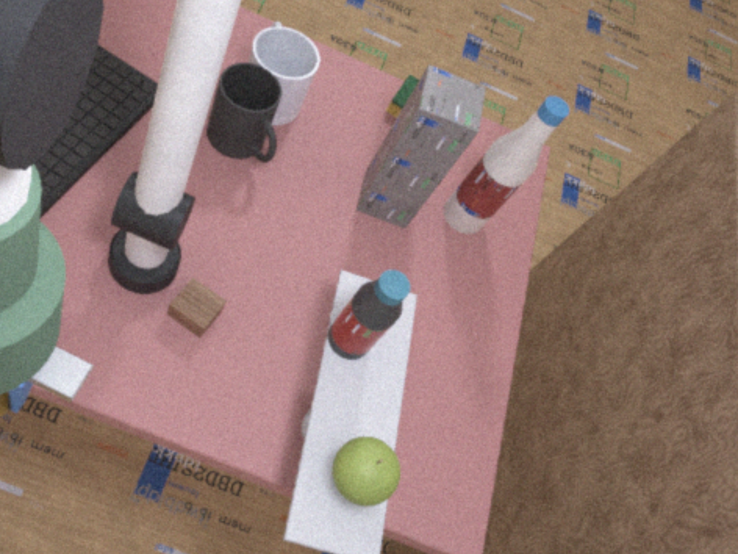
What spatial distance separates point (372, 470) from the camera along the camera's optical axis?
66.0 centimetres

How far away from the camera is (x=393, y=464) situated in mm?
673

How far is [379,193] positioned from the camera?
946mm

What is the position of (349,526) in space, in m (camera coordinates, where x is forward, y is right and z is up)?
(0.688, -0.019, -0.229)

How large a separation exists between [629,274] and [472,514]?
44.1 centimetres

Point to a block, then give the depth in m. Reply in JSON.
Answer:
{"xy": [196, 307], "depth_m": 0.810}

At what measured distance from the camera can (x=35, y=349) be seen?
31.2 centimetres

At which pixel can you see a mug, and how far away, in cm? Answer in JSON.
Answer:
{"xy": [238, 124], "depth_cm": 89.8}

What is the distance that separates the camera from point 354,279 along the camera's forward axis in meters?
0.815

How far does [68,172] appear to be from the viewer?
2.762ft

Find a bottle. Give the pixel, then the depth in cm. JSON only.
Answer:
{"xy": [369, 315], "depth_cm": 69.0}

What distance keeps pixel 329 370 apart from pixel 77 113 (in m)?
0.451

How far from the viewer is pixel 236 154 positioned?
3.106 ft

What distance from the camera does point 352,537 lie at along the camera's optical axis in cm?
68.4

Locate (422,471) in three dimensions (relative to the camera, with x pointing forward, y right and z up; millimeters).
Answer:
(847, 59, -218)
